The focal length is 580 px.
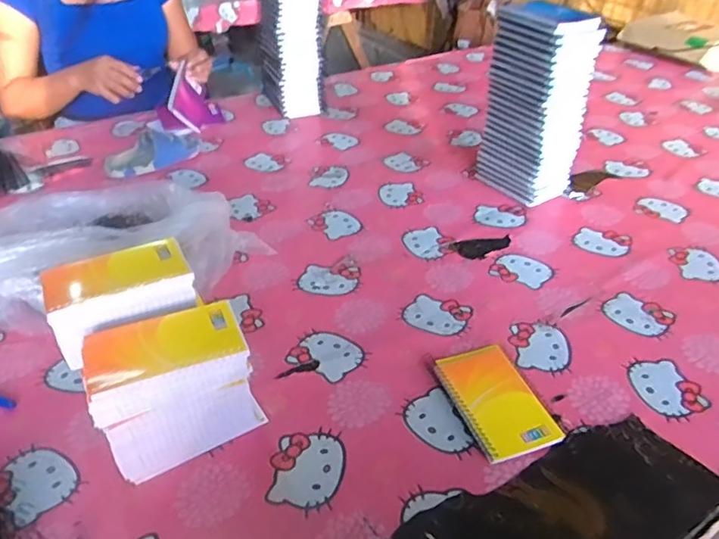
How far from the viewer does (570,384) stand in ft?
2.17

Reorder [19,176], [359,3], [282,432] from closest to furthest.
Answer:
[282,432]
[19,176]
[359,3]

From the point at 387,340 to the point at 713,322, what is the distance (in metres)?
0.42

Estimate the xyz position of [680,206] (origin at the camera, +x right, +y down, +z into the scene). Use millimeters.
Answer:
(551, -109, 1003)

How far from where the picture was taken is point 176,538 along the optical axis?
20.02 inches

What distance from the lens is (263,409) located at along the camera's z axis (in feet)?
2.04

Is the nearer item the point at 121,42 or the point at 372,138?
the point at 372,138

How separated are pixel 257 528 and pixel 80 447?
209mm

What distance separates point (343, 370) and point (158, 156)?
614mm

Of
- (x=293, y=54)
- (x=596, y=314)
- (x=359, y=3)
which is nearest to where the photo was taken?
(x=596, y=314)

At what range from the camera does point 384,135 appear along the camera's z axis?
1.23 metres

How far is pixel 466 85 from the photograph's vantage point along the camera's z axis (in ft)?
4.79

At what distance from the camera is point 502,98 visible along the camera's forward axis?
95.1cm

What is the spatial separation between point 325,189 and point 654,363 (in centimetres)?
58.5

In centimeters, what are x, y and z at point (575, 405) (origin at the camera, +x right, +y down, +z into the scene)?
(23.6, 14.8, 63.6)

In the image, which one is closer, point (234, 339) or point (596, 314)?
point (234, 339)

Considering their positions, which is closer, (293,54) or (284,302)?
(284,302)

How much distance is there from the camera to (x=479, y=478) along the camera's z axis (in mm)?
559

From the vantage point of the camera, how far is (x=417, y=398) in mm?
642

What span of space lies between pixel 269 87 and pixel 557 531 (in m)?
1.11

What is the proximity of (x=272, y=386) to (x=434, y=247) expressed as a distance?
347 mm

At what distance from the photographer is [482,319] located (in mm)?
744

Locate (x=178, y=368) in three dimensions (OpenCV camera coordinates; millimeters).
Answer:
(-152, 83, 492)
